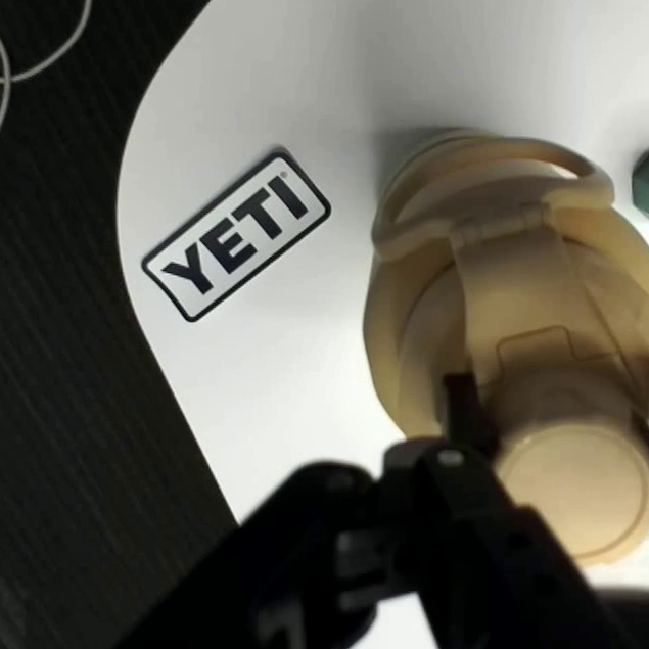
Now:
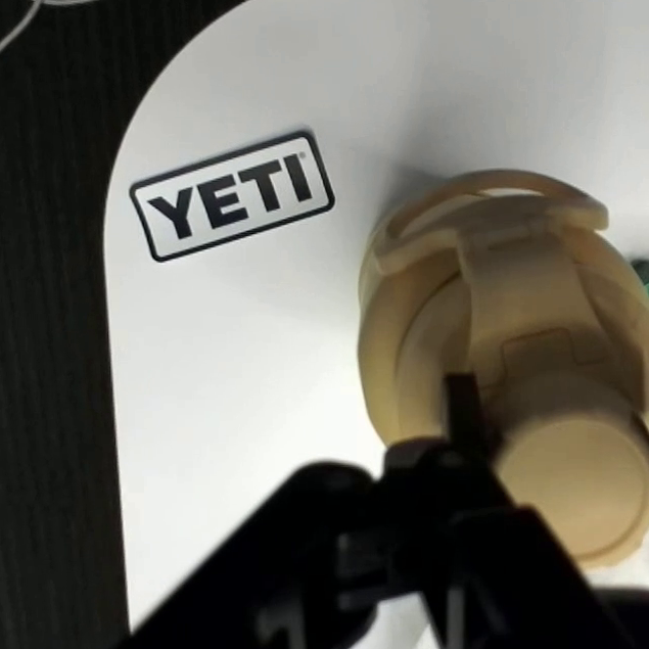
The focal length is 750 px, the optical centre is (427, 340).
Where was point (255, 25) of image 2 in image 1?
[191, 67]
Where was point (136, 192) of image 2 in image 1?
[148, 265]
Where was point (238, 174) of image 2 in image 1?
[232, 214]
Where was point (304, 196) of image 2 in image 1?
[300, 212]
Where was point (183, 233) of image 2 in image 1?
[204, 287]
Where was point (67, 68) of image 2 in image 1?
[58, 134]
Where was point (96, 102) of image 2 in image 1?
[96, 155]
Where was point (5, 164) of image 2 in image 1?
[41, 243]
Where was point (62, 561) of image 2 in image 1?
hidden
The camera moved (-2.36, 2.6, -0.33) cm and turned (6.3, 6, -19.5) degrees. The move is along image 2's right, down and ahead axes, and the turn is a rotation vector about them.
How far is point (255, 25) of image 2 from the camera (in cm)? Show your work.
Same point in image 1: (191, 67)
Lens distortion: small
Without the rotation = (191, 67) rotated by (-6.3, -6, 19.5) degrees = (206, 74)
Parallax in x = 206 - 255 = -49 px
Pixels from centre = 206 - 427 = -221 px
Depth = (focal length · move right - pixels from centre · move ahead) / parallax = (750 · (-2.36) - (-221) · (-0.33)) / (-49) = (-1770 - 72.93) / (-49) = -1842.93 / (-49) = 37.6 cm
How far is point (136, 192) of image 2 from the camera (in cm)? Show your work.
Same point in image 1: (148, 265)
Lens distortion: small
Without the rotation = (148, 265) rotated by (-6.3, -6, 19.5) degrees = (89, 240)
Parallax in y = 240 - 192 = 48 px
Pixels from centre = 240 - 340 = -100 px
Depth = (focal length · move down - pixels from centre · move ahead) / parallax = (750 · 2.6 - (-100) · (-0.33)) / 48 = (1950 - 33) / 48 = 1917 / 48 = 39.9 cm
